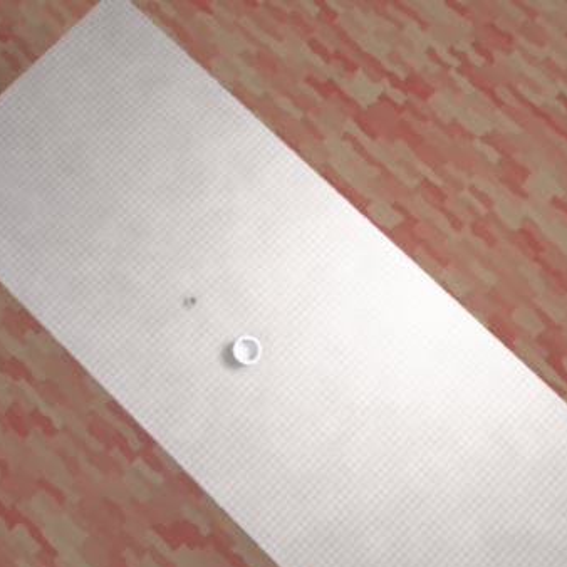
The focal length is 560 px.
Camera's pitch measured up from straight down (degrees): 9°
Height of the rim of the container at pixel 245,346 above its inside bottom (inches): 1.0 inches
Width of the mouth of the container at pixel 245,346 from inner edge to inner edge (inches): 1.7 inches
